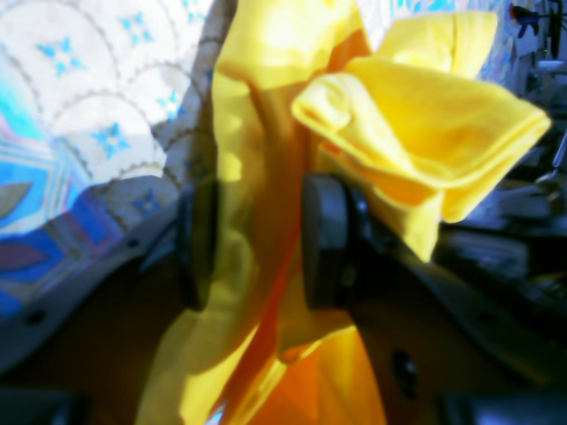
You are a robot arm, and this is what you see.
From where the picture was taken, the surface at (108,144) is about 11.2 cm away.
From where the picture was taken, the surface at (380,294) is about 8.4 cm away.
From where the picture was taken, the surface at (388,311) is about 8.1 cm away.
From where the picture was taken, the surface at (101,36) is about 10.6 cm away.
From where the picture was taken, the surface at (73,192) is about 10.6 cm away.
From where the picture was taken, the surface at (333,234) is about 8.7 cm away.
